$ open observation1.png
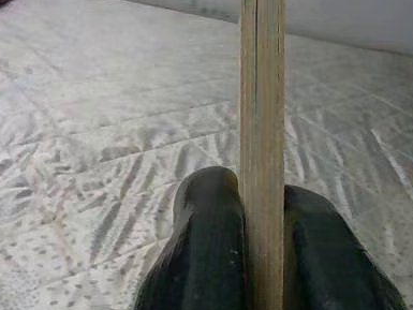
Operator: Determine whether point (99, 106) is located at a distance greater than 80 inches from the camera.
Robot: No
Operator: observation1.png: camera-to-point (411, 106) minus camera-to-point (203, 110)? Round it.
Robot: 7 inches
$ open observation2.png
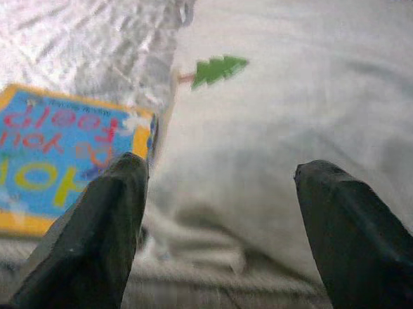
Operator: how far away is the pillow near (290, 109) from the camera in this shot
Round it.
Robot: 7 inches
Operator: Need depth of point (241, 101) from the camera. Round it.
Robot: 8 inches
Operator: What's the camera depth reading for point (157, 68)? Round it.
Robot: 19 inches
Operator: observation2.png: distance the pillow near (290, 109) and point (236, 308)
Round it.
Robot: 6 inches
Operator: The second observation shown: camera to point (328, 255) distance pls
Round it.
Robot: 3 inches
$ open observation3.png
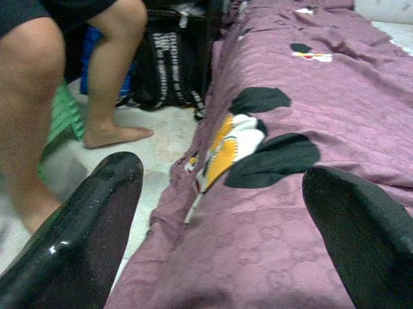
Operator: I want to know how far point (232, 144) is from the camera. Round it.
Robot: 14 inches
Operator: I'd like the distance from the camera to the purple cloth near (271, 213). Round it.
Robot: 8 inches
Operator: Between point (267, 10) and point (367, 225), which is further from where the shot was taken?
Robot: Point (267, 10)
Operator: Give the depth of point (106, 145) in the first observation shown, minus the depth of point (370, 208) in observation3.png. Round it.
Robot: 27 inches
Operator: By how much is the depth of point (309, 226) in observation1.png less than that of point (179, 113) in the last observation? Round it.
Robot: 43 inches
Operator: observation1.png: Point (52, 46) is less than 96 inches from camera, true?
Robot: Yes
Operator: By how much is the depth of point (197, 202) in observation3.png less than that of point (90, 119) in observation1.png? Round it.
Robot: 19 inches
